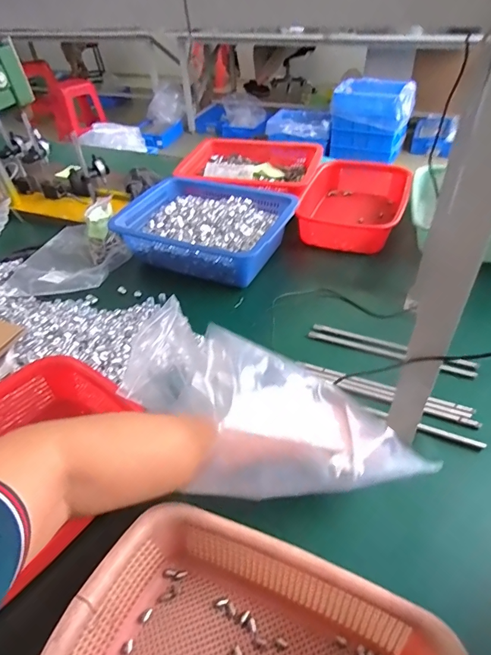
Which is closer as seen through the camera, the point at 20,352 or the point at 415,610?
the point at 415,610

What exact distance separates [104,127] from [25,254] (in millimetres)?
832

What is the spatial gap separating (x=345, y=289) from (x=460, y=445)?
1.113ft

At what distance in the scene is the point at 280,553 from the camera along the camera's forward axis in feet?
1.213

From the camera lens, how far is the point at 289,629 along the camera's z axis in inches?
15.05

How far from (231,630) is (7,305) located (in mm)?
624

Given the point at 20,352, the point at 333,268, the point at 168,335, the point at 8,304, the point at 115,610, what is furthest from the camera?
the point at 333,268

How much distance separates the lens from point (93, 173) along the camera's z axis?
0.896 m

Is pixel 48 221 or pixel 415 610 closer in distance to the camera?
pixel 415 610

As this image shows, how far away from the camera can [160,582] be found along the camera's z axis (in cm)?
41.0

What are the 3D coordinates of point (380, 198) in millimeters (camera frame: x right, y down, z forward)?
(320, -306, 1002)

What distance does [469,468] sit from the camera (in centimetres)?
49.7

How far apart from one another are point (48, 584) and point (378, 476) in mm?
346

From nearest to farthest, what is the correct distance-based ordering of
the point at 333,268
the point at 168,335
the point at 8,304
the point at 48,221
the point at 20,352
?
the point at 168,335 < the point at 20,352 < the point at 8,304 < the point at 333,268 < the point at 48,221

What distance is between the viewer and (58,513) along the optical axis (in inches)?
12.86

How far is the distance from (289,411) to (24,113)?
94.1cm

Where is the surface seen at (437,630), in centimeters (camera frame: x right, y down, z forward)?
(14.4, 22.6, 31.7)

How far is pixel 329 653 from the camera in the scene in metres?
0.367

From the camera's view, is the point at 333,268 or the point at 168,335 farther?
the point at 333,268

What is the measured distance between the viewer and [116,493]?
1.166ft

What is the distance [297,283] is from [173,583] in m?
0.517

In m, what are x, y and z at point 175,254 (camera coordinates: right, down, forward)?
(-0.127, -0.132, 0.771)

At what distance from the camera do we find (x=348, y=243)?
838 millimetres
